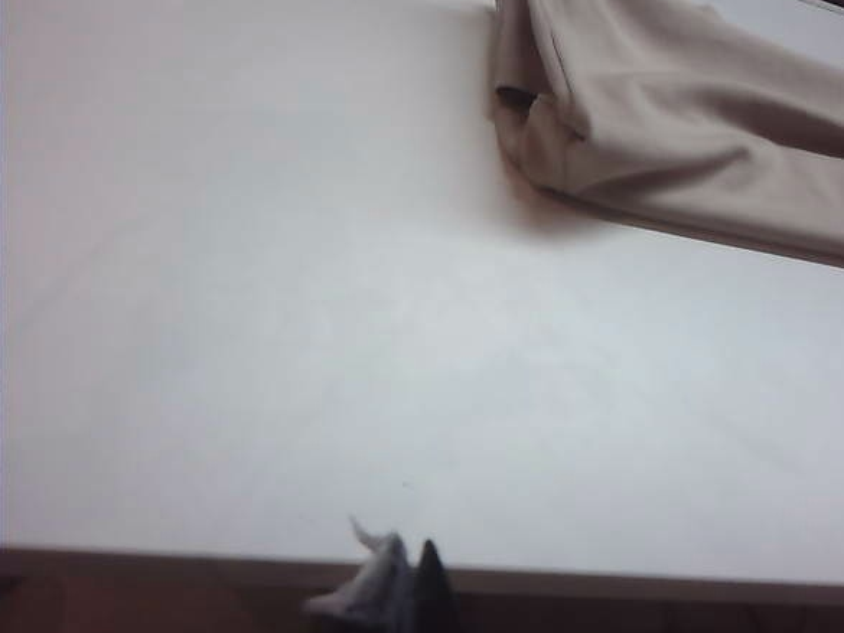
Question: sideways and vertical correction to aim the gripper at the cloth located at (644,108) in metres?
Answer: right: 0.094 metres, then up: 0.003 metres

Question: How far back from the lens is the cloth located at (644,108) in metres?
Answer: 0.335 metres

